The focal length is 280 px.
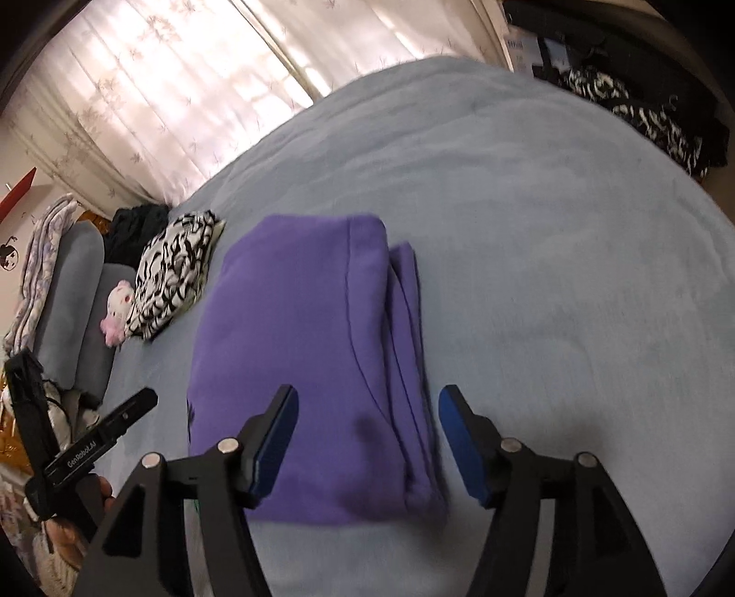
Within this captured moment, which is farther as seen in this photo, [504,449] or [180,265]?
[180,265]

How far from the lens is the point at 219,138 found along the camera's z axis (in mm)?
961

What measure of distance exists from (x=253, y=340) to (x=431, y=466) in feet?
0.47

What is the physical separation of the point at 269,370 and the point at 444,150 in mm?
377

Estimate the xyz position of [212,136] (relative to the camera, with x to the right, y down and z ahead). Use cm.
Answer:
(-71.6, -82.0, 93.9)

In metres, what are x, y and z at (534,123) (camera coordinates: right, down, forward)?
(0.253, -0.294, 0.297)

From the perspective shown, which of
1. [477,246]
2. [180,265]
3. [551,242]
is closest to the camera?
[551,242]

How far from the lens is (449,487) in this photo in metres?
0.15

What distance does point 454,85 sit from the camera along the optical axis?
1.539ft

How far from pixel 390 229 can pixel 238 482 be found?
0.29 metres

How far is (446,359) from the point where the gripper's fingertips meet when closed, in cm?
9.4

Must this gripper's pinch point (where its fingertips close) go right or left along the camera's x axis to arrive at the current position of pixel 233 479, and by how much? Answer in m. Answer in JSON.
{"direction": "left", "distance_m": 0.039}

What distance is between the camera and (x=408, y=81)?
0.59 m

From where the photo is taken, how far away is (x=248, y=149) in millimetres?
1002

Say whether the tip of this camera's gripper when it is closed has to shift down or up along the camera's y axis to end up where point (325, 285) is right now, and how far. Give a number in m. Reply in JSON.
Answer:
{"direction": "up", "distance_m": 0.058}

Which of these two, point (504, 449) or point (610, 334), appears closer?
point (504, 449)

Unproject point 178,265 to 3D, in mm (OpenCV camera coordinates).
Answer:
(-378, -100, 461)

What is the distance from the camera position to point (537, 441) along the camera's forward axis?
14.3 cm

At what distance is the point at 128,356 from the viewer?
59.1 centimetres

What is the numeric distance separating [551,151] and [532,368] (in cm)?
28.9

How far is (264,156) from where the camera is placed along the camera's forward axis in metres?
0.76

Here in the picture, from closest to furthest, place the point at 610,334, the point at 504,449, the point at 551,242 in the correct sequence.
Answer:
1. the point at 504,449
2. the point at 610,334
3. the point at 551,242

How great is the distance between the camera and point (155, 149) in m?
0.88

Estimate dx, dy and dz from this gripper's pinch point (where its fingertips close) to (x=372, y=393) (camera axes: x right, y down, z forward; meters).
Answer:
(0.001, 0.010, 0.035)

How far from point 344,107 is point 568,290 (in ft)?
2.70

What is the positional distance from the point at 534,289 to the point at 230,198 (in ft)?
2.54

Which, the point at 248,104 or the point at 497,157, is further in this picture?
the point at 248,104
